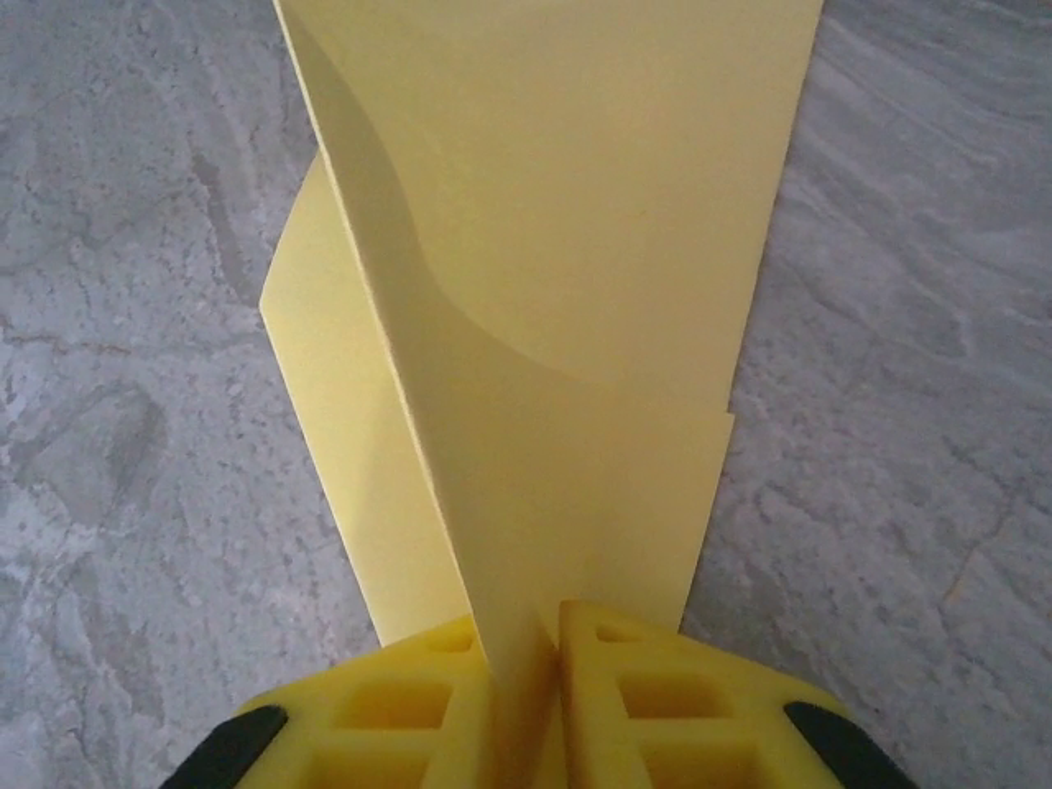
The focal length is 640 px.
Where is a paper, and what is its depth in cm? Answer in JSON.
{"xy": [549, 184], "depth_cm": 11.7}
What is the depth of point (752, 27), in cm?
11.7
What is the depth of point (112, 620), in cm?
11.9
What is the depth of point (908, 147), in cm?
10.5
